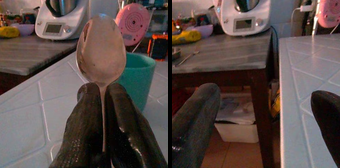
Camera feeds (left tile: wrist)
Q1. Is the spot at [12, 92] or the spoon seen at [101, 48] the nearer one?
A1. the spoon seen at [101, 48]

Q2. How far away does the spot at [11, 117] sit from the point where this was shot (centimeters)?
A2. 22.4 cm

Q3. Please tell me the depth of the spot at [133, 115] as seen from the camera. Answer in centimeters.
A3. 6.2 cm

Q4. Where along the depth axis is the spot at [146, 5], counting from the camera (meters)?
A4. 0.514 m

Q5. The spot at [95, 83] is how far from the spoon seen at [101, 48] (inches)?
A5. 1.2 in

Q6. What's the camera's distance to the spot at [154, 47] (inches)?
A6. 18.4 in

